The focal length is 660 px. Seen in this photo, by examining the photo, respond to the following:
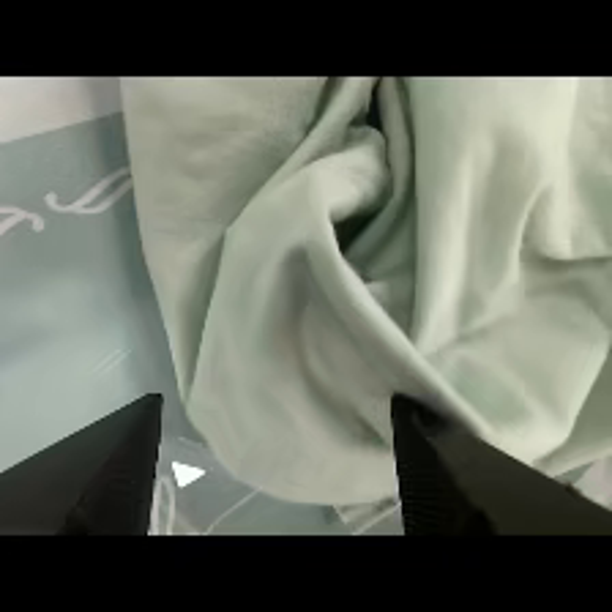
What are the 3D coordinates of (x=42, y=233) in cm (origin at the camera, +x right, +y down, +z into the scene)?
(-6.3, -2.2, 17.1)

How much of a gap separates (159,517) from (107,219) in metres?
0.095

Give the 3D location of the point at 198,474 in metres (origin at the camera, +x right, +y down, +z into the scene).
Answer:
(-0.029, 0.052, 0.215)

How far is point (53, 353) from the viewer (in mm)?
178

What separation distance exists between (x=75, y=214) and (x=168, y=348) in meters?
0.049

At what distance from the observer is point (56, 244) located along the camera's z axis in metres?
0.174

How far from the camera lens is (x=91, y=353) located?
0.185 metres

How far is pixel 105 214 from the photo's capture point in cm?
18.0

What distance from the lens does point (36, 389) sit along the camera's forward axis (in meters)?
0.177

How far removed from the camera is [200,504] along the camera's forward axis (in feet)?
0.716

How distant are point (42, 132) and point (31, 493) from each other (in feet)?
0.377

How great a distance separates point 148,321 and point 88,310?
19 mm

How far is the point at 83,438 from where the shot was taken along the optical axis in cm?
9.6

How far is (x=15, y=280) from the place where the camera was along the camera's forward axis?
0.553 feet

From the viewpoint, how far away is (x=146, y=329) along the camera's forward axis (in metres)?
0.194

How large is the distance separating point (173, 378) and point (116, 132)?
0.074 metres

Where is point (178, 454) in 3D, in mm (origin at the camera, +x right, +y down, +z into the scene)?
(-34, 44, 209)
